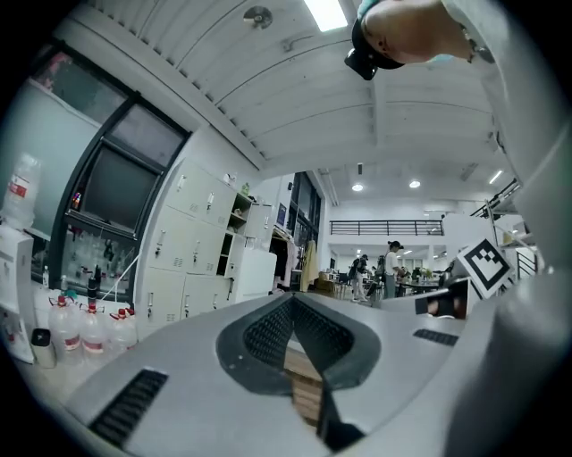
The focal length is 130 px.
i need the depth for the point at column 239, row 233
It's 155.7 centimeters away.

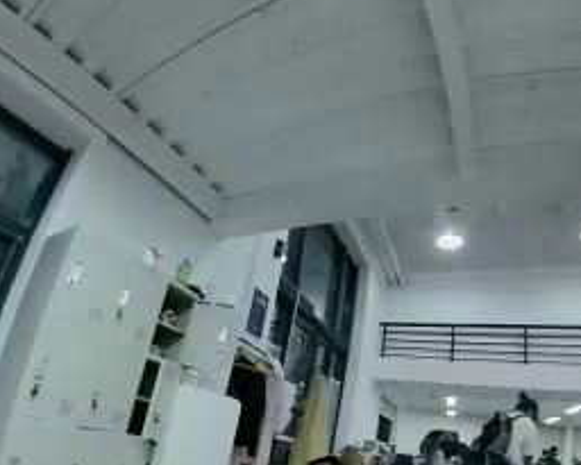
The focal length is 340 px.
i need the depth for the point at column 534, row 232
It's 623.7 centimeters away.

